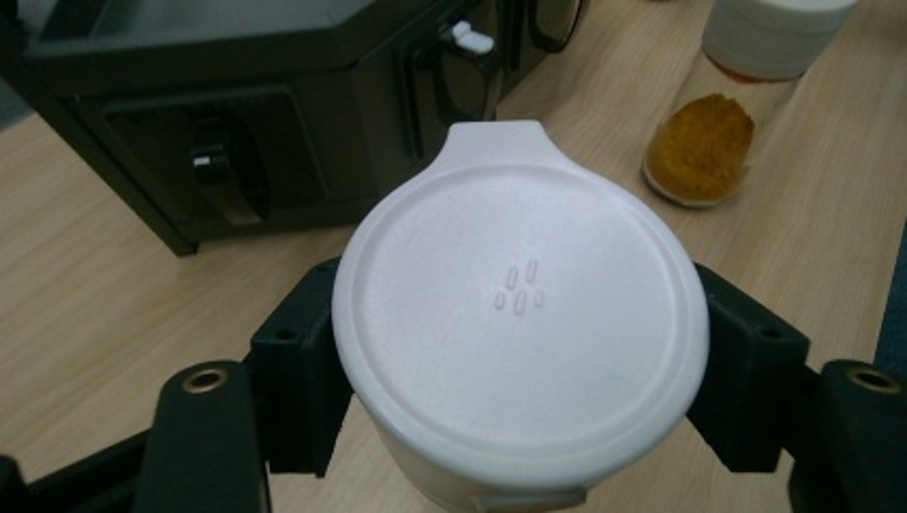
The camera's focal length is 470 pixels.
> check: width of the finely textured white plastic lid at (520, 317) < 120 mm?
yes
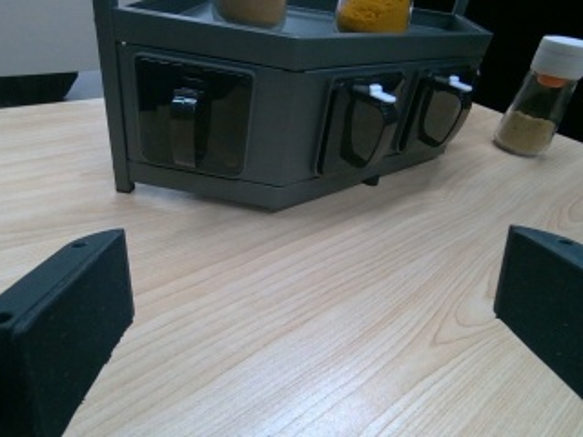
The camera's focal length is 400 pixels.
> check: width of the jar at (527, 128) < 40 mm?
no
